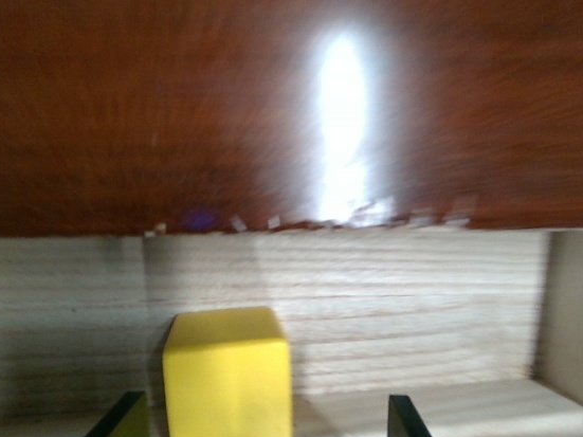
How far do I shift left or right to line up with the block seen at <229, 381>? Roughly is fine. 0.02 m left.
